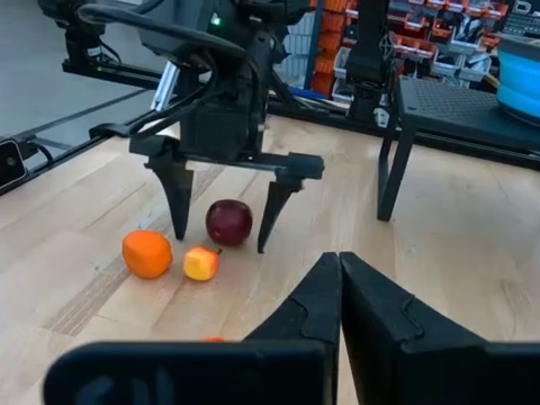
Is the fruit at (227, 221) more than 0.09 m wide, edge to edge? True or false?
false
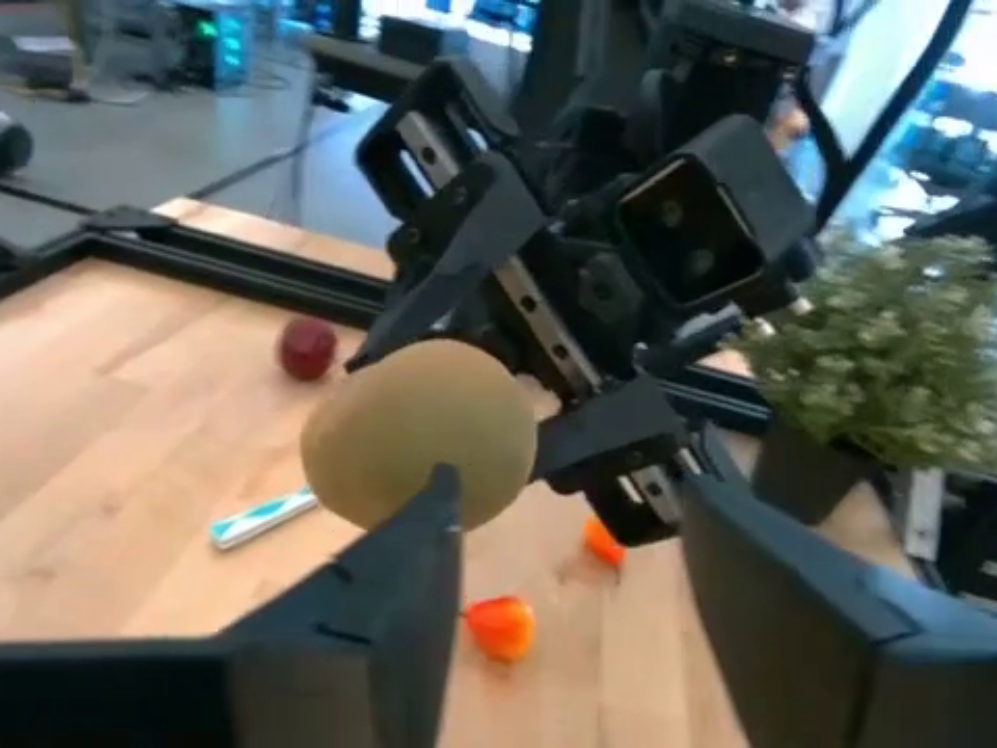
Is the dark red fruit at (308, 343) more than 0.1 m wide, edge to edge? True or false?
false
